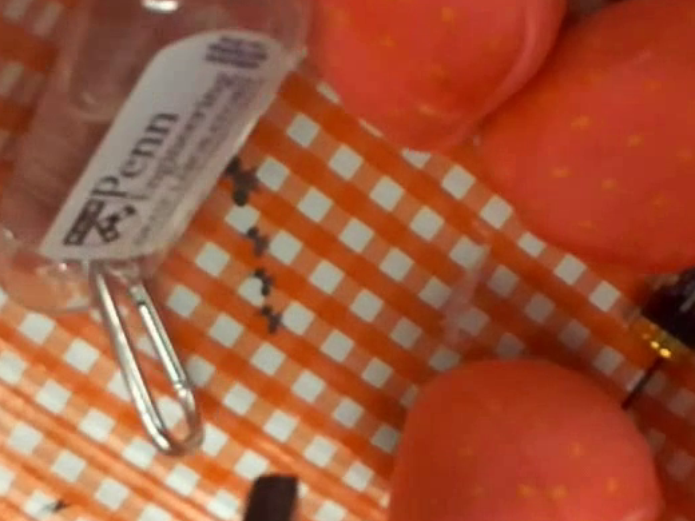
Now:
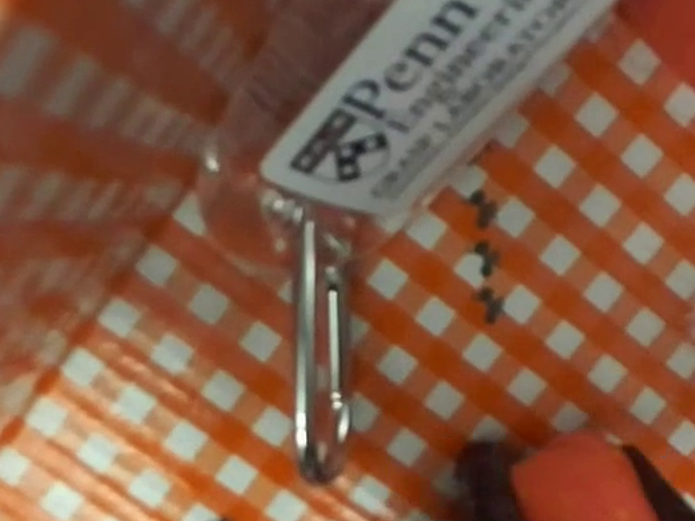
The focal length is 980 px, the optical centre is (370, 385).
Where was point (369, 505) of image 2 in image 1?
[181, 488]
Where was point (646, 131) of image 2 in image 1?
[389, 174]
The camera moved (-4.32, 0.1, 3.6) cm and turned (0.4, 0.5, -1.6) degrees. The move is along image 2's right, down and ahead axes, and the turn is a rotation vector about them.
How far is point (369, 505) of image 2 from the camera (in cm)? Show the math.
In image 1: (181, 488)
Lens distortion: small
Corrected for the turn = (181, 488) rotated by (-0.4, -0.5, 1.6) degrees = (169, 490)
Parallax in x = 169 - 369 = -200 px
Pixels from centre = 169 - 370 = -201 px
Depth = (focal length × move right - pixels from centre × move ahead) / parallax = (980 × (-4.32) - (-201) × 3.6) / (-200) = (-4233.6 - (-723.6)) / (-200) = -3510 / (-200) = 17.6 cm
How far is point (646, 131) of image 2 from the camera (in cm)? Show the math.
In image 1: (389, 174)
Lens distortion: small
Corrected for the turn = (389, 174) rotated by (-0.4, -0.5, 1.6) degrees = (386, 182)
Parallax in x = 386 - 646 = -260 px
Pixels from centre = 386 - 370 = 16 px
Depth = (focal length × move right - pixels from centre × move ahead) / parallax = (980 × (-4.32) - 16 × 3.6) / (-260) = (-4233.6 - 57.6) / (-260) = -4291.2 / (-260) = 16.5 cm
